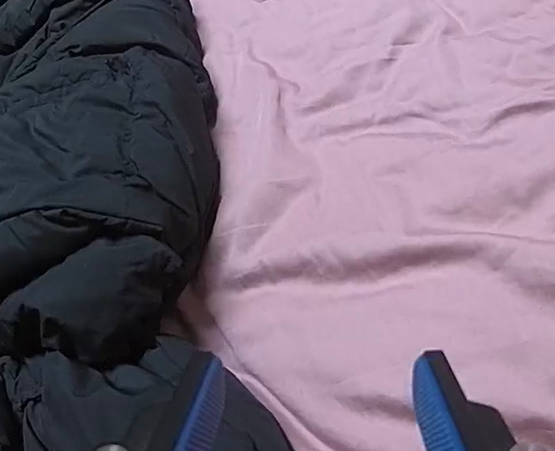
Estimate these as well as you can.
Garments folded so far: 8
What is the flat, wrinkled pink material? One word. Fabric
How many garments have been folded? 8 garments
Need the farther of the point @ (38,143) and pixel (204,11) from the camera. Pixel (204,11)
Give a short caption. Dark puffy garment on pink fabric
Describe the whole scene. A dark, puffy, quilted item lies bunched up along the left side, on top of wrinkled pink fabric. Two gripper fingers with blue ridged inner faces reach in from the bottom edge, and the rest of the pink fabric is bare.
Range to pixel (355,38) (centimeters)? 31.8 cm
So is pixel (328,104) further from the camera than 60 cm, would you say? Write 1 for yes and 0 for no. 0
